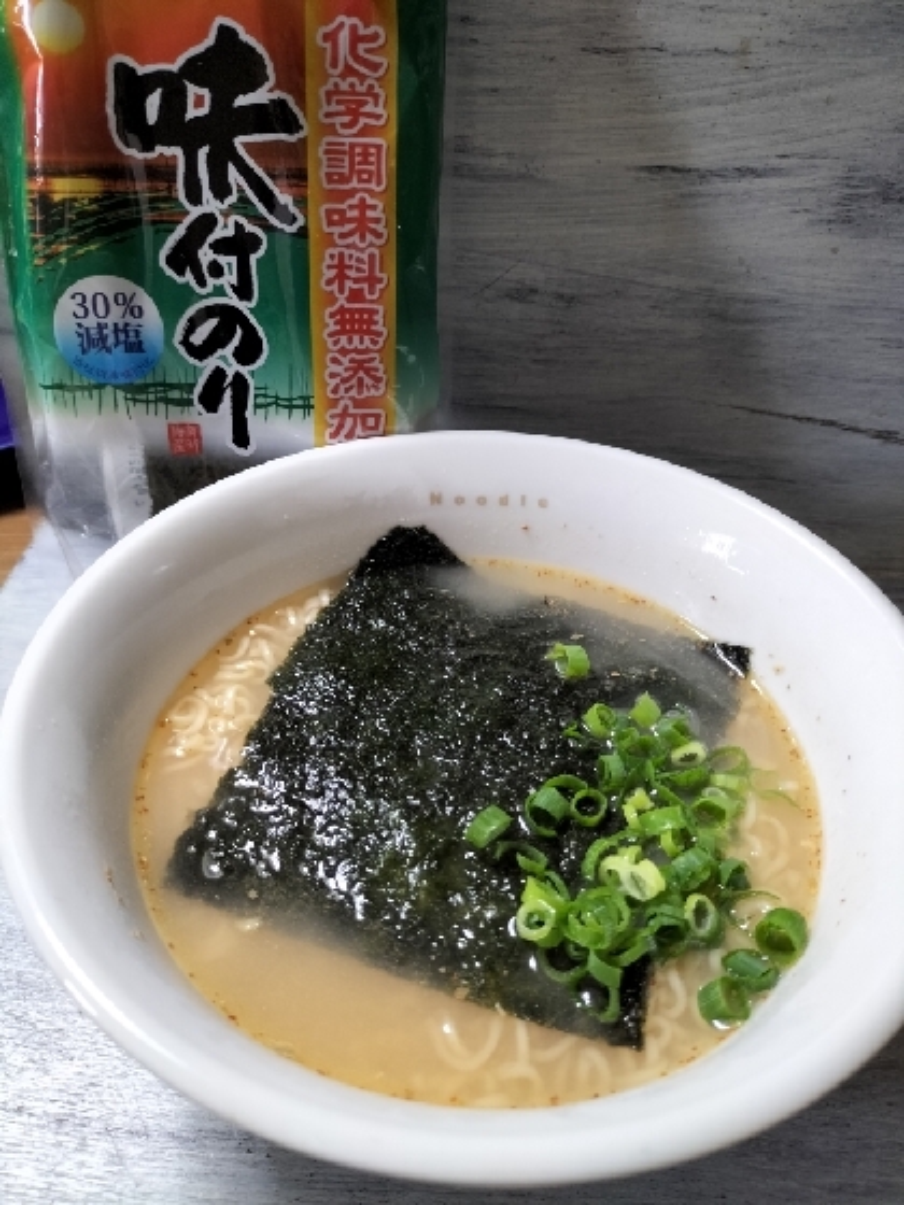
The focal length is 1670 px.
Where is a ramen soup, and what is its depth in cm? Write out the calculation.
Pixel: (425, 993)
Endpoints: (147, 889), (818, 831)
Apparent size = √((818 − 147)² + (889 − 831)²) = 674 px
Real size ≈ 14.2 cm
Distance from the camera = focal length × real size ÷ apparent size = 1670 × 14.2 ÷ 674 = 35.2 cm
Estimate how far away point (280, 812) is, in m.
0.371
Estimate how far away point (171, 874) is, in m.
0.357
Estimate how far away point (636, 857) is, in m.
0.351
